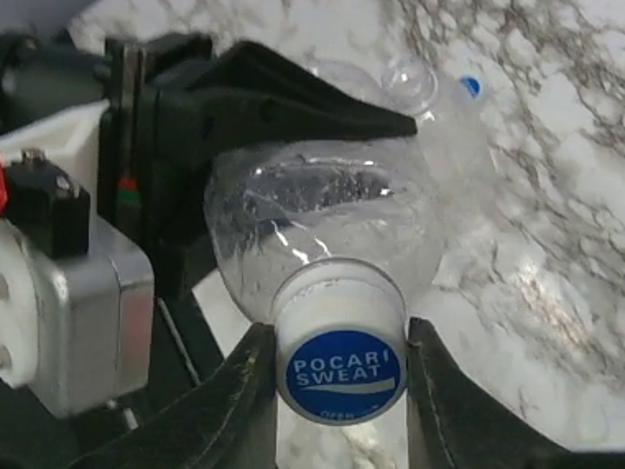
Along the camera's viewing axis, the white-sided bottle cap near (x=337, y=310) is 5.2 in out.
